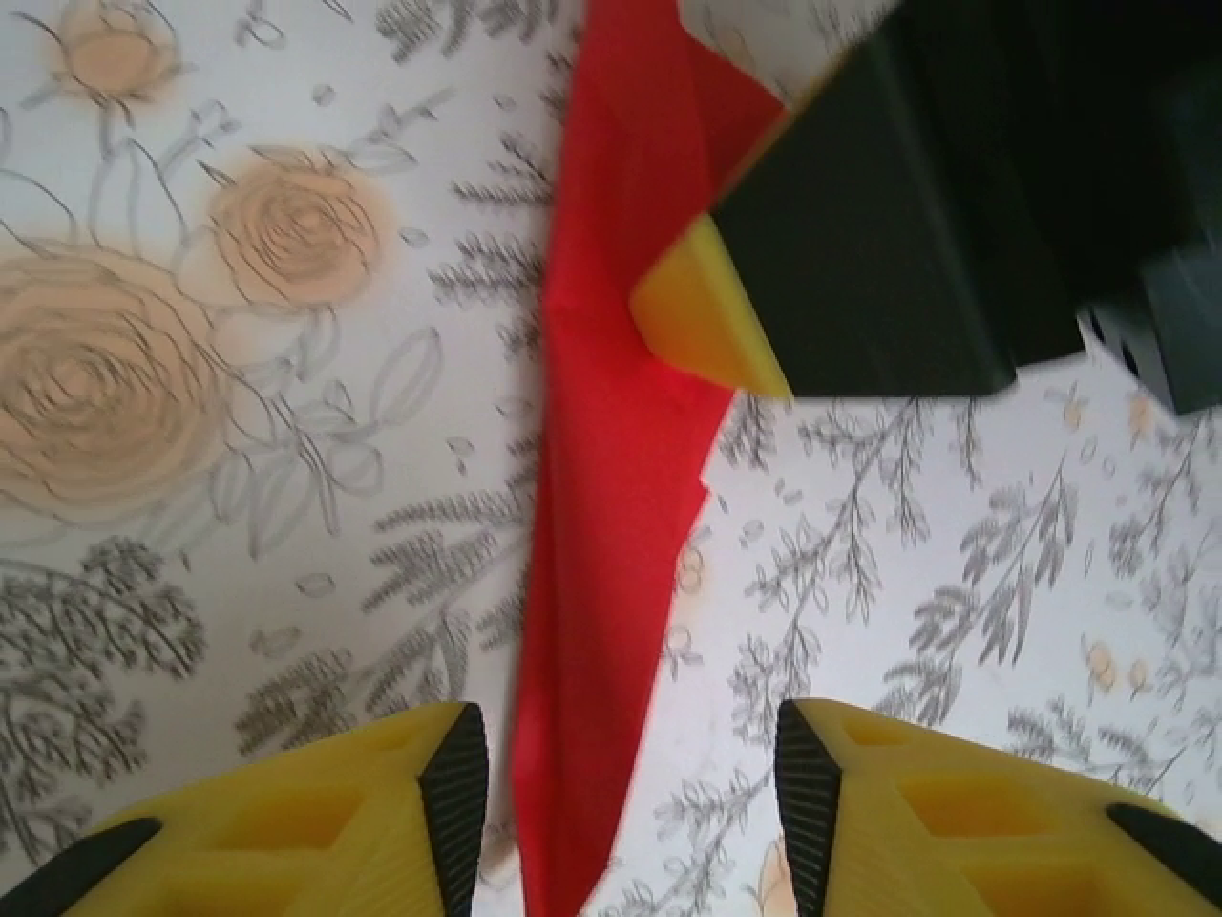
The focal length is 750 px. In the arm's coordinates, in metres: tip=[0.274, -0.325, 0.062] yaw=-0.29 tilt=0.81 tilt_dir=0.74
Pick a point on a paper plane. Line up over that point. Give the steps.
Paper plane: at (611, 478)
Going straight down, the gripper lands at: (510, 701)
Gap right in the image: about 0.016 m
Gap up in the image: about 0.040 m
Image right, in the arm's axes = (cos(yaw), sin(yaw)) = (cos(-0.29), sin(-0.29)) = (0.958, -0.286)
Image up, in the arm's axes = (-sin(yaw), cos(yaw)) = (0.286, 0.958)
Move = gap right * image right + gap up * image up = 0.016 * (0.958, -0.286) + 0.040 * (0.286, 0.958) = (0.027, 0.034) m
Target = tip + move = (0.274, -0.325) + (0.027, 0.034) = (0.301, -0.291) m
Distance to move = sqrt(0.027^2 + 0.034^2) = 0.043 m
Lined up to begin with (within 0.02 m)? 0.043 >= 0.02, so no
